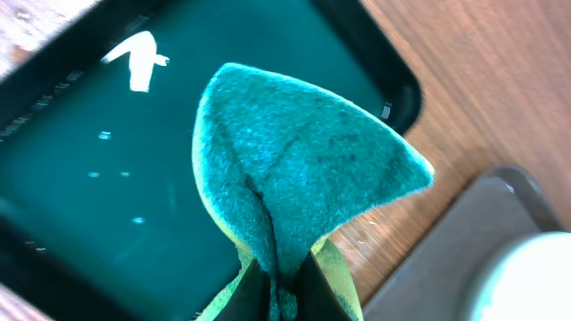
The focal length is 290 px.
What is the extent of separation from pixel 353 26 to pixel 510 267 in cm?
28.9

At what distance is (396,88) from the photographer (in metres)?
0.223

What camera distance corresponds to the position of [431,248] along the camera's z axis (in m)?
0.268

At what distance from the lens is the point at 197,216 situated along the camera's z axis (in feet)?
0.695

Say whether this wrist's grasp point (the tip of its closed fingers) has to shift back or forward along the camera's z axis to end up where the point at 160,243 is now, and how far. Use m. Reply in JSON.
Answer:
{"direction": "forward", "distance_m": 0.111}

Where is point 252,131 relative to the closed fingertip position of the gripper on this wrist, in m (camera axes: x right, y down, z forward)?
(-0.010, -0.043, -0.005)

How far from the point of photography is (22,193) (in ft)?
0.594

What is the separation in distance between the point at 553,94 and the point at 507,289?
0.208 metres

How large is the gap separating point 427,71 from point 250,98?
22.7cm

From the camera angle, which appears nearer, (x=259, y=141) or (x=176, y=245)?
(x=259, y=141)

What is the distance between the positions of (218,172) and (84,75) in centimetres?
16.0

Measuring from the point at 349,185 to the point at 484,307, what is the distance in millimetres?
298

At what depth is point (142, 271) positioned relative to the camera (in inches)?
8.03

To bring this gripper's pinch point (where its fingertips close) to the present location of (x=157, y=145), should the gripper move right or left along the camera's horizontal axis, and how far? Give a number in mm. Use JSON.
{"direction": "left", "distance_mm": 89}

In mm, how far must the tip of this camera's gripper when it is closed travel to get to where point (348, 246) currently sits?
166

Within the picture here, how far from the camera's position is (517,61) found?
0.927ft

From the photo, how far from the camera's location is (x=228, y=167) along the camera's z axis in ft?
0.292

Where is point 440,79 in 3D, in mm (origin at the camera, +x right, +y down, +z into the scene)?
(140, -74, 261)

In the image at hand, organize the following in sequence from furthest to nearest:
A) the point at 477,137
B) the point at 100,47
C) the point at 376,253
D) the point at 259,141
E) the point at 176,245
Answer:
the point at 477,137 → the point at 376,253 → the point at 176,245 → the point at 100,47 → the point at 259,141

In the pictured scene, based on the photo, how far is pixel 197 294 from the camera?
0.707 ft

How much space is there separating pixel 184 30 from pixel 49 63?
3.22 inches

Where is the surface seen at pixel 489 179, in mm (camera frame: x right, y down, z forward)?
(198, 18, 280)

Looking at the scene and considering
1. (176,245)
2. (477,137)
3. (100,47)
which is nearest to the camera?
(100,47)

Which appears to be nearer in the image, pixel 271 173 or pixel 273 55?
pixel 271 173

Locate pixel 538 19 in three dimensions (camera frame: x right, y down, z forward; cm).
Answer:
(25.1, -14.2, 28.6)

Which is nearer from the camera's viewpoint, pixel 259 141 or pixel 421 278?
pixel 259 141

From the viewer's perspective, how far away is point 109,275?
0.198 meters
